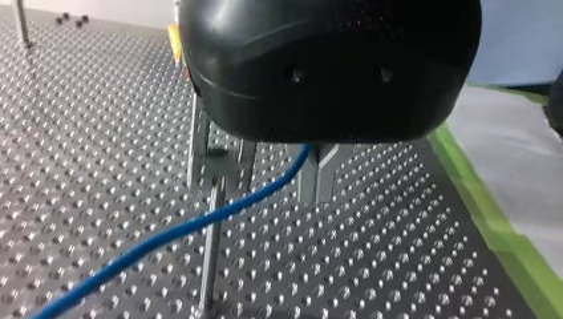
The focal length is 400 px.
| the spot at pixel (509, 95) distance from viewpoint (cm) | 78.1 |
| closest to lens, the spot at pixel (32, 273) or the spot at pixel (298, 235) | spot at pixel (32, 273) |
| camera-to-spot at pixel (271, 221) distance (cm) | 35.3 |
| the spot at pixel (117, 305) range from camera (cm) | 26.0 |
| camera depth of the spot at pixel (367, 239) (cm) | 35.3 |
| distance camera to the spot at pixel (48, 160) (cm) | 36.3 |
